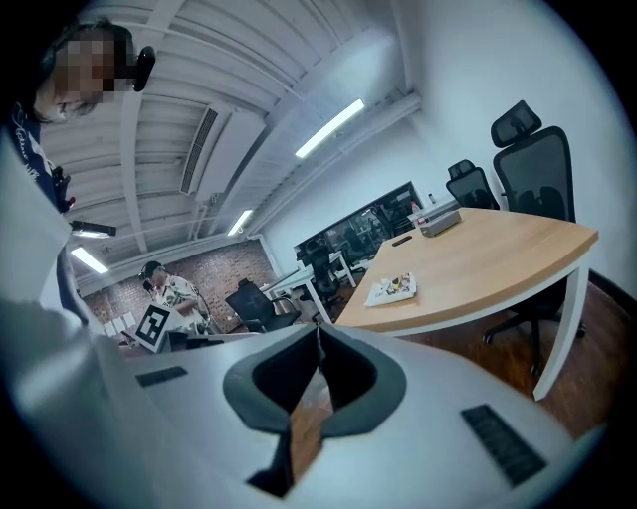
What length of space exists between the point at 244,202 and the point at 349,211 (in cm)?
262.5

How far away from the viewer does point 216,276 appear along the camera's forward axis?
3.623 meters

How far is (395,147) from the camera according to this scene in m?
2.431

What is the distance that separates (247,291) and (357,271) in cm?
237.8

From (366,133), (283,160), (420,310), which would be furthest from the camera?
(283,160)

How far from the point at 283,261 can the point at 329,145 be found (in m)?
3.776

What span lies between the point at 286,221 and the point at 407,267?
13.768ft

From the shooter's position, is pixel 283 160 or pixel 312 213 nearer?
pixel 283 160

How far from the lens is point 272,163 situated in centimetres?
271.0

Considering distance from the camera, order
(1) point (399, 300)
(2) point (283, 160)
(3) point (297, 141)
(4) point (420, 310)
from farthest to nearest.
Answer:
1. (2) point (283, 160)
2. (3) point (297, 141)
3. (1) point (399, 300)
4. (4) point (420, 310)

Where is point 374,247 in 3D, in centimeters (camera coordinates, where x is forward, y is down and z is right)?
(353.2, -11.6, 137.6)

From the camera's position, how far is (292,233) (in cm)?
445.3

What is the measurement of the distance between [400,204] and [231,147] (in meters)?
3.136

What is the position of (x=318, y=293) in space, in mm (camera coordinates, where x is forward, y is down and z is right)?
(1956, 559, 10)

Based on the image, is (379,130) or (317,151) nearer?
(379,130)

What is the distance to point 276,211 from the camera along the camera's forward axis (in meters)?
3.772

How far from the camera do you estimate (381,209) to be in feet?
10.060

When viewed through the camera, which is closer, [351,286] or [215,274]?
[351,286]

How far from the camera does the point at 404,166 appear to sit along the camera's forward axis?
2474 millimetres

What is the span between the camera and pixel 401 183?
262.6cm

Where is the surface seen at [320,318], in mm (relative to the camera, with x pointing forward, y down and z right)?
(2156, 1009, 42)

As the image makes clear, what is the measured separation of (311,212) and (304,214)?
0.232 meters

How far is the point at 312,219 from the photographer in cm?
396.2
